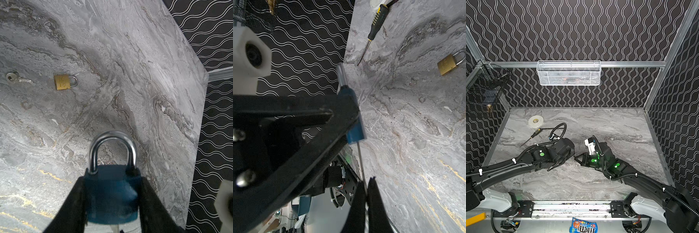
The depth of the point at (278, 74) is 59.8 centimeters.
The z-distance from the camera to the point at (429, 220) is 20.0 centimeters.
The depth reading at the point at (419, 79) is 24.5 centimeters.
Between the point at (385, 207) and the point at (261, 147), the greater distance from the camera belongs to the point at (385, 207).
